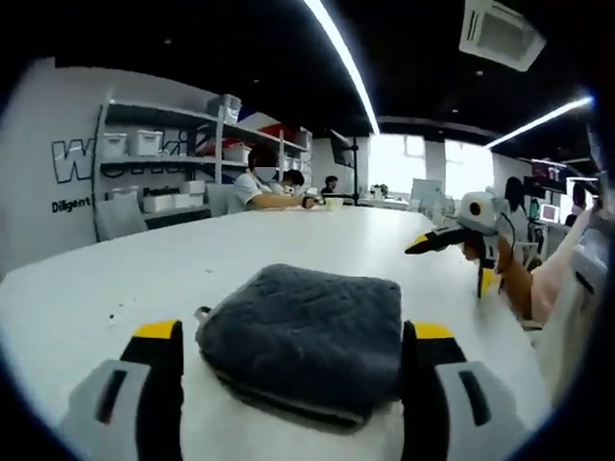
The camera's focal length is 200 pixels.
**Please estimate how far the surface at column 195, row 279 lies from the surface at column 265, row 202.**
Around 47.5 in.

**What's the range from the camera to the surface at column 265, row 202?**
Around 59.9 in.

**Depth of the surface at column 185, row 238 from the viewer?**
Around 26.3 in.

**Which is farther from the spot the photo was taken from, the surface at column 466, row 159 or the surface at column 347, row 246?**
The surface at column 466, row 159.

